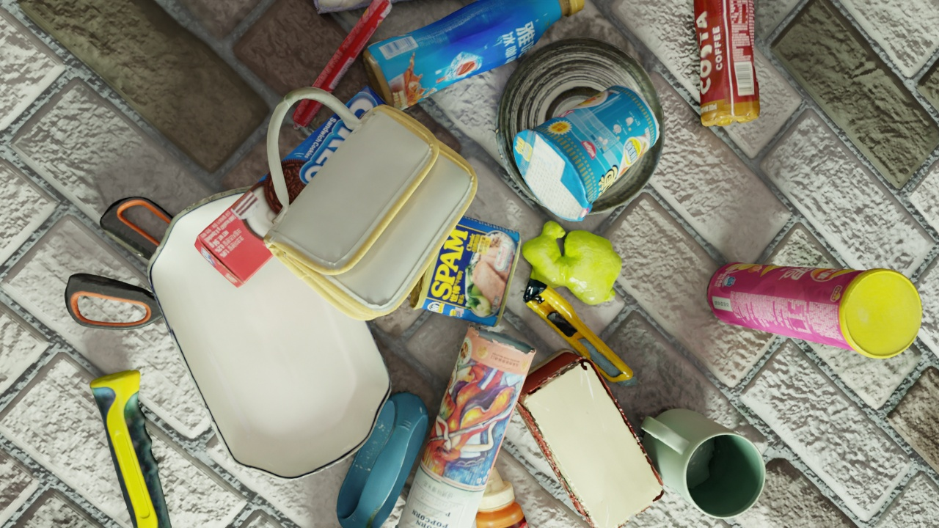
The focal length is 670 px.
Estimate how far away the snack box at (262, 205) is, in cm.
59.9
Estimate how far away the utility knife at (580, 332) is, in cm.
68.8
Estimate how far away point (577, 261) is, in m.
0.669
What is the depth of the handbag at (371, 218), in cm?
55.8
